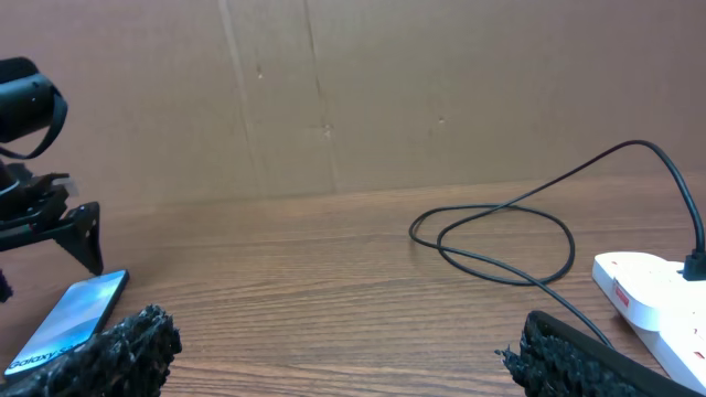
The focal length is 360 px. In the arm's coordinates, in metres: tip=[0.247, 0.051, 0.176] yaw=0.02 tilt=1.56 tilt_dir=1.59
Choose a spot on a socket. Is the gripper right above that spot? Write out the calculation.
Socket: pixel (651, 292)
Going straight down, the gripper lands: below the picture
Gap right in the picture ≈ 0.208 m
Gap up in the picture ≈ 0.142 m
Picture right, in the arm's axes = (cos(yaw), sin(yaw)) = (cos(0.02), sin(0.02)) = (1.000, 0.020)
Picture up, in the arm's axes = (-sin(yaw), cos(yaw)) = (-0.020, 1.000)
Move = gap right × picture right + gap up × picture up = 0.208 × (1.000, 0.020) + 0.142 × (-0.020, 1.000) = (0.205, 0.146) m
New position = tip + move = (0.247, 0.051) + (0.205, 0.146) = (0.452, 0.197) m
Distance to move = √(0.205² + 0.146²) = 0.252 m
Lined up (within 0.02 m)? 0.252 ≥ 0.02, so no
